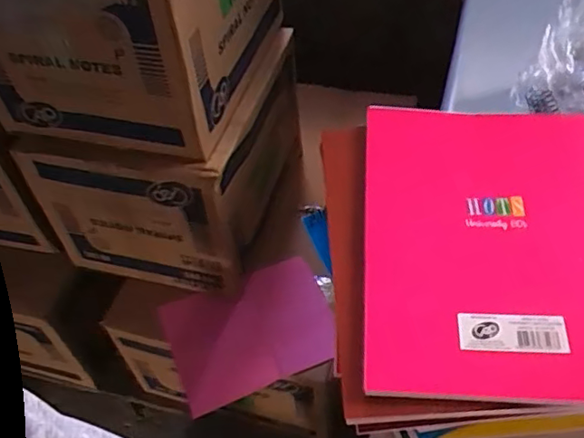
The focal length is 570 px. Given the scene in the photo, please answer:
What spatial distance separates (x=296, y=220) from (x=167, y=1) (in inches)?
24.94

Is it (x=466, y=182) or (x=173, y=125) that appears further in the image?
(x=173, y=125)

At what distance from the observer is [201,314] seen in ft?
3.084

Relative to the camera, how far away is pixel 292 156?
1123 mm

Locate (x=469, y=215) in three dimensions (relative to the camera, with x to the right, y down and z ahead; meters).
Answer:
(0.139, -0.002, 0.450)

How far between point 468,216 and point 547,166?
8.2 cm

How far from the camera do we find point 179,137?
780 millimetres

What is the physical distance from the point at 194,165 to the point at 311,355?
0.346 meters

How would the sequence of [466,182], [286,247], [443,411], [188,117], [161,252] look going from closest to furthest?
[443,411], [466,182], [188,117], [161,252], [286,247]

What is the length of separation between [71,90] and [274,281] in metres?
0.432

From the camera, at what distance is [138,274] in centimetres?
99.9

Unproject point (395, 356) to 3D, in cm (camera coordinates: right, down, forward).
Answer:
(7.1, 9.4, 39.3)

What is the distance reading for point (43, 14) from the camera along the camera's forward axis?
0.683m

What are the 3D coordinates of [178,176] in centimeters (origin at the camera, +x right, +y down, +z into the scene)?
(-15.9, -5.9, 80.1)

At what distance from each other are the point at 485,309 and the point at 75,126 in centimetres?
63.5

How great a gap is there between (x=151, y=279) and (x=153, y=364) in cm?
15.3

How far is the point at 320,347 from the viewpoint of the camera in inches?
35.49

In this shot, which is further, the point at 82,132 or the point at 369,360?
the point at 82,132

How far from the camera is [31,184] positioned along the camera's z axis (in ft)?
2.931

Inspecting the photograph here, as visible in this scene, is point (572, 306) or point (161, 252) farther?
point (161, 252)

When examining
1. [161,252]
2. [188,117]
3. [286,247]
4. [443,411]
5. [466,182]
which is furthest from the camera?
[286,247]

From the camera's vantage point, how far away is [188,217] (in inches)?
33.72

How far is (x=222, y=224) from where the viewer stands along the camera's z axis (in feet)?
2.796
